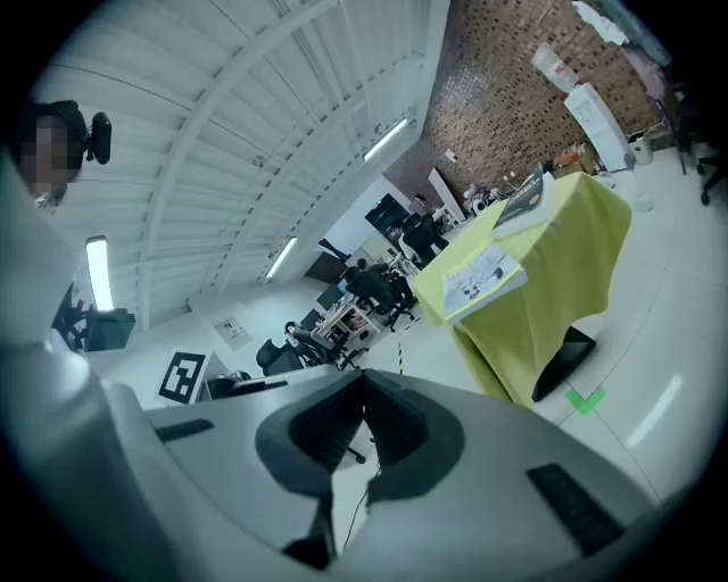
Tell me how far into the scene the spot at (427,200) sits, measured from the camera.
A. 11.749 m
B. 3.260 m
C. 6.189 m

C.

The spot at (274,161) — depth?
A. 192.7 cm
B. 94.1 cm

A.

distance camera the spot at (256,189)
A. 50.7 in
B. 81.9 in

B.

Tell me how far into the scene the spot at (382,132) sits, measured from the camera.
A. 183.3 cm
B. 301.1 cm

B.

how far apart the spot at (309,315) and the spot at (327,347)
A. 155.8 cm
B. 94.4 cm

A.

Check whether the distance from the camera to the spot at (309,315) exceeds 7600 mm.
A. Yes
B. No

B.

